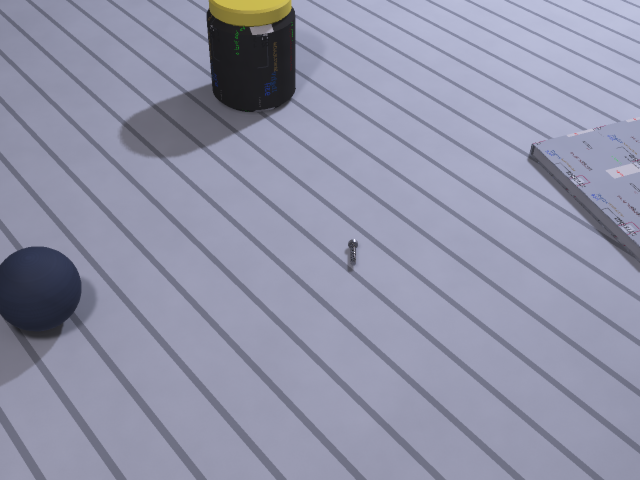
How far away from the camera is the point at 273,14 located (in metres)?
0.702

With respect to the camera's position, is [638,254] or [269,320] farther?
[638,254]

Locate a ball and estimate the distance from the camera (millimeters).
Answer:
[38, 288], 521 millimeters

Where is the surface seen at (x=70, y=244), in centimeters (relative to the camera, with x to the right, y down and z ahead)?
(-19.0, 0.3, 62.3)

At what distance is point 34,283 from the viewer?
520 mm

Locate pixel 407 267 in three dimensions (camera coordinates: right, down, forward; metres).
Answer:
(0.065, 0.020, 0.609)

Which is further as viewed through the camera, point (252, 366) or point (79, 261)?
point (79, 261)

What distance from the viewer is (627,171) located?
0.681 m

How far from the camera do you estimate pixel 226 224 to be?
643 millimetres

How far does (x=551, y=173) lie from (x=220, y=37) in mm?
309

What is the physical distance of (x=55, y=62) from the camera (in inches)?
32.49

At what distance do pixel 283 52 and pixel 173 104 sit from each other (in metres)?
0.120

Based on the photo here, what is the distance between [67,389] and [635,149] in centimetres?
50.1

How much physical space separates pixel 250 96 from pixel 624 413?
41.9 centimetres

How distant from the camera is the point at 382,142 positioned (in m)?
0.729

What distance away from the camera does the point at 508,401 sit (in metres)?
0.519

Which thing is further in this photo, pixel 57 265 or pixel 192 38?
pixel 192 38

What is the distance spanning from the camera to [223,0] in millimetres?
707
